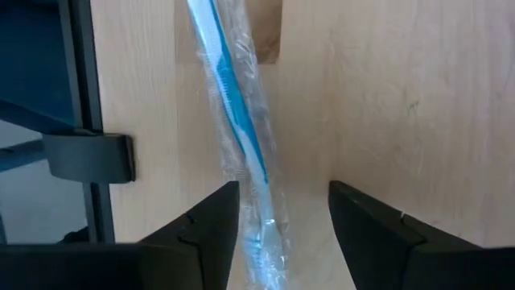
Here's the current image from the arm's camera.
I'm trying to aim at the single wrapped blue toothbrush at (237,137) — tell me the sideways and up/down shift. I need it in m. Round it. Return JSON. Positive means right and down.
Answer: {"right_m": -0.02, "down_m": -0.02}
So how far away from us is the single wrapped blue toothbrush at (237,137) in this picture? I need it in m. Round it. Return JSON.
Answer: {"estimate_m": 0.11}
